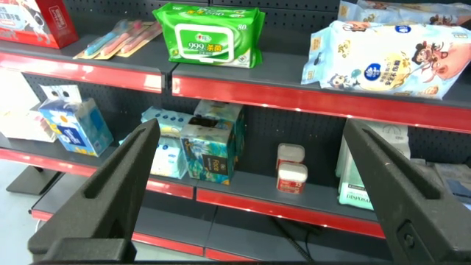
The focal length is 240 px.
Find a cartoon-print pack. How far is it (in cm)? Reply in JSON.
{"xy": [405, 59], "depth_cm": 37.9}
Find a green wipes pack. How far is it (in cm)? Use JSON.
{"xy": [211, 33], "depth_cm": 44.4}
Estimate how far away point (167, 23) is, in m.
0.45
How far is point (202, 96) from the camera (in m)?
0.47
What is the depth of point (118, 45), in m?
0.55
